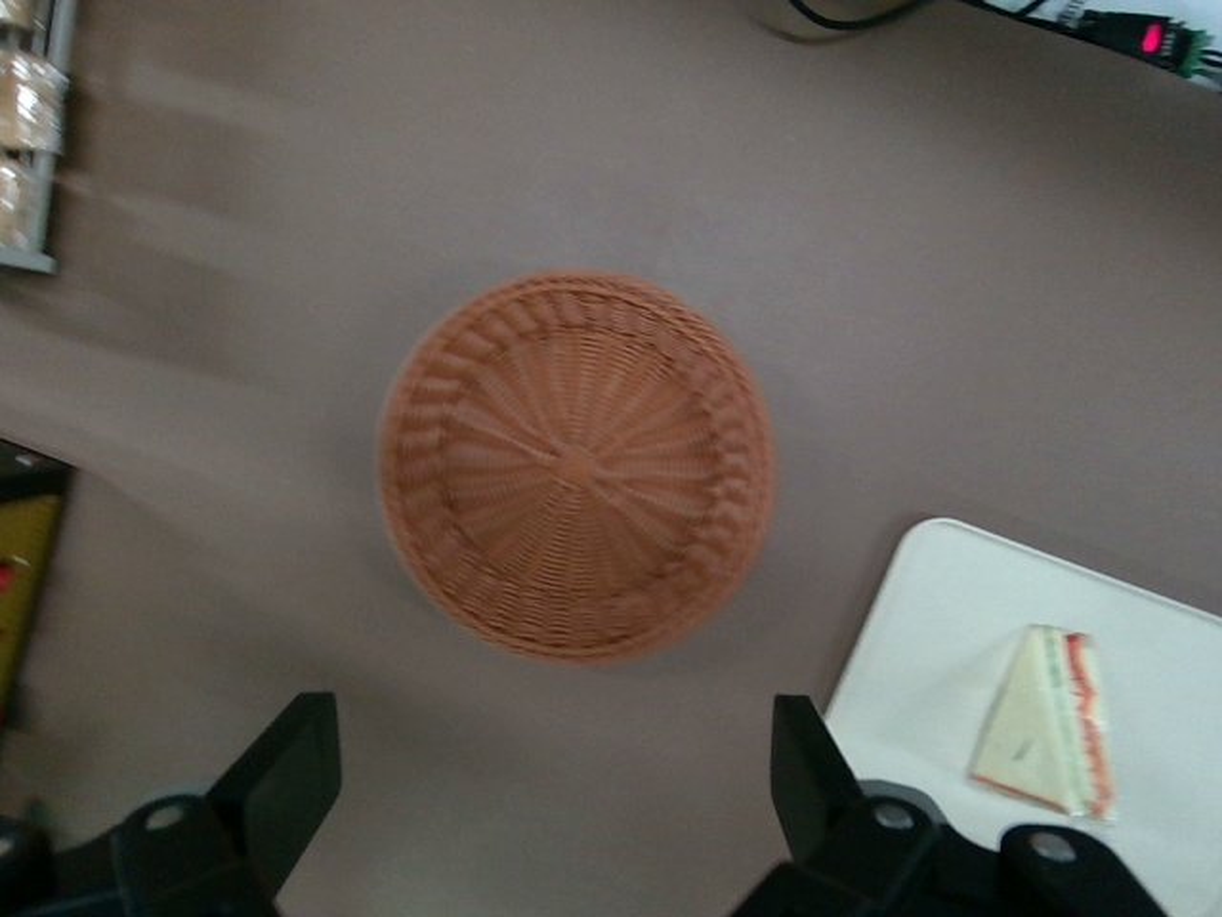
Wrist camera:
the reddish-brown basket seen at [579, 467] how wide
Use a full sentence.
The reddish-brown basket seen at [579, 467] is approximately 29.4 cm in width.
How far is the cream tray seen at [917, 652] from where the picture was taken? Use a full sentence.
The depth of the cream tray seen at [917, 652] is 60.5 cm.
